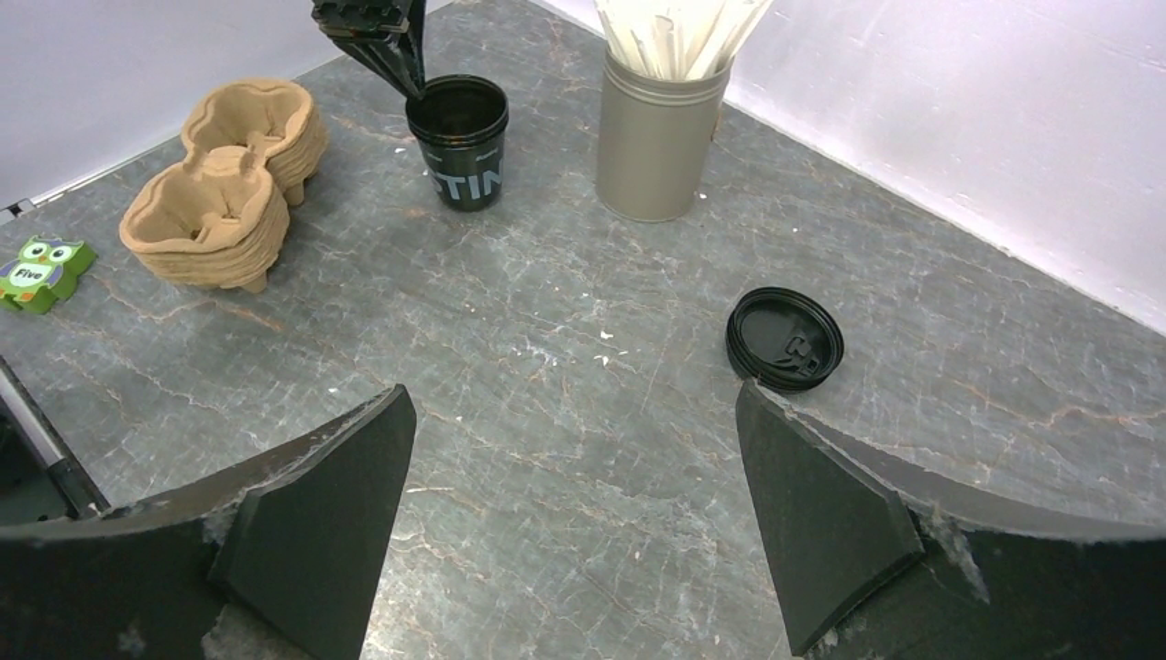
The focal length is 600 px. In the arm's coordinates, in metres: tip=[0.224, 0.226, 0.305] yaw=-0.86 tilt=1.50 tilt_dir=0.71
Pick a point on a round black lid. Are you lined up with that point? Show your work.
Round black lid: at (783, 340)
Where the gripper would land, going straight down: (559, 613)
Gap right in the image ≈ 0.179 m
Gap up in the image ≈ 0.205 m
Image right, in the arm's axes = (cos(yaw), sin(yaw)) = (cos(-0.86), sin(-0.86)) = (0.652, -0.758)
Image up, in the arm's axes = (-sin(yaw), cos(yaw)) = (0.758, 0.652)
Move = gap right · image right + gap up · image up = 0.179 · (0.652, -0.758) + 0.205 · (0.758, 0.652) = (0.272, -0.002) m
Target = tip + move = (0.224, 0.226) + (0.272, -0.002) = (0.496, 0.224) m
Length of the move = √(0.272² + (-0.002)²) = 0.272 m
Lined up (within 0.02 m)? 0.272 ≥ 0.02, so no
